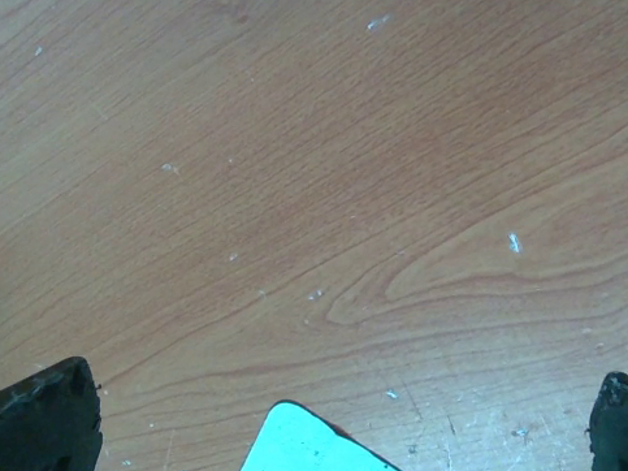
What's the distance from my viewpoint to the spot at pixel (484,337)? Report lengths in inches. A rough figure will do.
7
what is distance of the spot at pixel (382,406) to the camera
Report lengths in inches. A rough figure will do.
8
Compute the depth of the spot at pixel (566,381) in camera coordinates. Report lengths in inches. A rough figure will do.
7
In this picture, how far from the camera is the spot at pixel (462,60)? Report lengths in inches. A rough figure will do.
6
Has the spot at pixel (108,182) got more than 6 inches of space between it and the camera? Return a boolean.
true
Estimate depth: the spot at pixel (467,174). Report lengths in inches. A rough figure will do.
7
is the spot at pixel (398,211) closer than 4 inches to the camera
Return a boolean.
false
